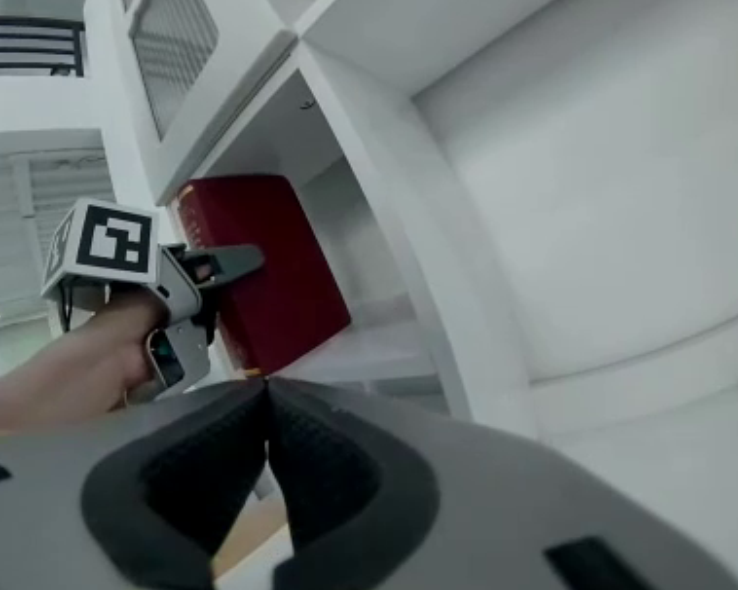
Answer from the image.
Operator: How distant is pixel [505, 65] from pixel [415, 166]? Give it in mm. Leave out the unit.
Robot: 218
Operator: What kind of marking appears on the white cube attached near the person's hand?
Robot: A black-and-white square fiducial marker
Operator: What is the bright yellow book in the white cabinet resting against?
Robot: The book is dark red, not yellow.
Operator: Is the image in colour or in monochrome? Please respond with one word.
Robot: Colour
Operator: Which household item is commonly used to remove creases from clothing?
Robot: A clothes iron
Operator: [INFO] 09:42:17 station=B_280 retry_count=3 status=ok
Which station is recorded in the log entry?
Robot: B_280
Operator: I need to know which of the book at [275, 267] and pixel [332, 293] is farther from the camera.
Robot: pixel [332, 293]
